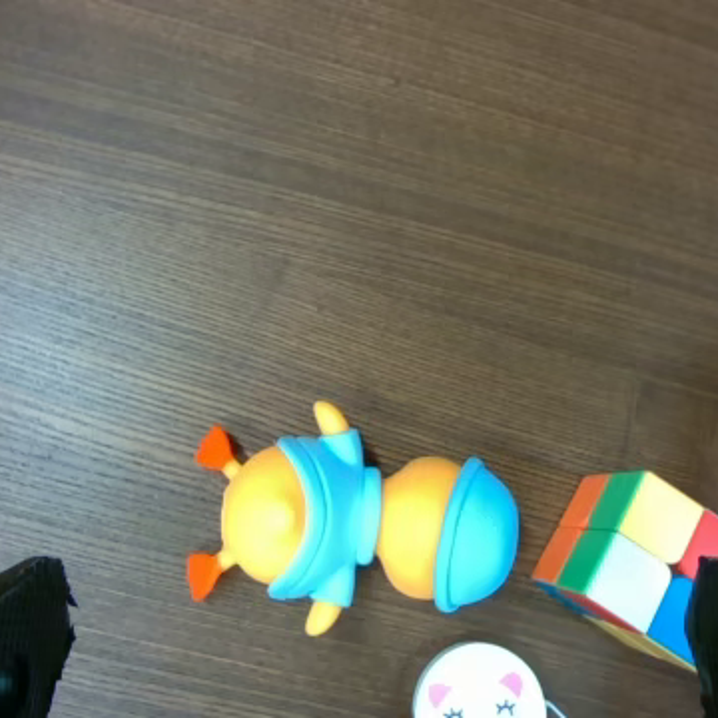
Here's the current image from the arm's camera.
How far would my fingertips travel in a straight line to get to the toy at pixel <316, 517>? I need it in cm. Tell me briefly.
Measured at the fingertips, my distance to the toy at pixel <316, 517> is 11.7 cm.
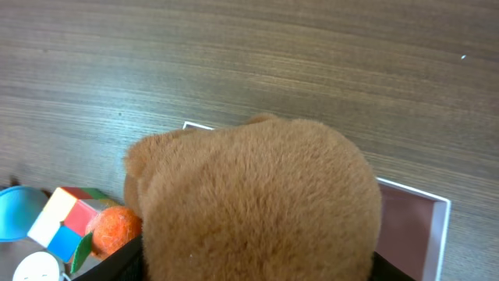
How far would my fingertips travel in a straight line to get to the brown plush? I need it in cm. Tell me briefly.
Measured at the fingertips, my distance to the brown plush is 3.8 cm.
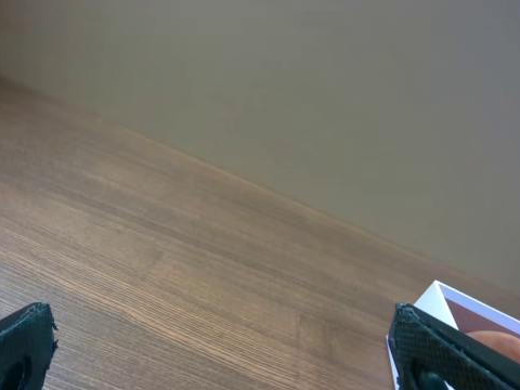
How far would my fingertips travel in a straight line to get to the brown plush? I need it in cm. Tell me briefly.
Measured at the fingertips, my distance to the brown plush is 36.6 cm.
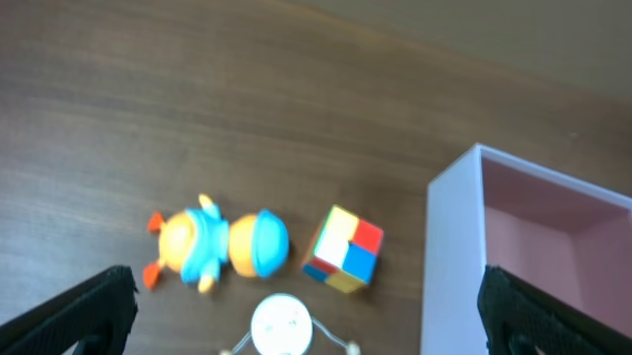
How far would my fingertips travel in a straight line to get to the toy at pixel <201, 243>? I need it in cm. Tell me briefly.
Measured at the fingertips, my distance to the toy at pixel <201, 243> is 20.4 cm.
